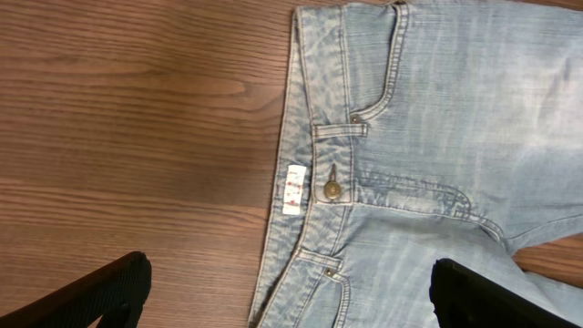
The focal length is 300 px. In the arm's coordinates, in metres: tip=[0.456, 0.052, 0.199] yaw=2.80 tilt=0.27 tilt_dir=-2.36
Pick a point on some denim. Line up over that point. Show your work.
Denim: at (434, 97)
Going straight down, the gripper lands at: (267, 155)
Offset right in the image ~ 0.169 m
Offset up in the image ~ 0.058 m
Image right, in the arm's axes = (cos(yaw), sin(yaw)) = (cos(2.80), sin(2.80)) = (-0.942, 0.335)
Image up, in the arm's axes = (-sin(yaw), cos(yaw)) = (-0.335, -0.942)
Move = offset right * image right + offset up * image up = 0.169 * (-0.942, 0.335) + 0.058 * (-0.335, -0.942) = (-0.179, 0.002) m
Goal = tip + move = (0.456, 0.052) + (-0.179, 0.002) = (0.277, 0.054) m
Distance to move = sqrt((-0.179)**2 + 0.002**2) = 0.179 m
Lined up to begin with (within 0.02 m)? 0.179 >= 0.02, so no
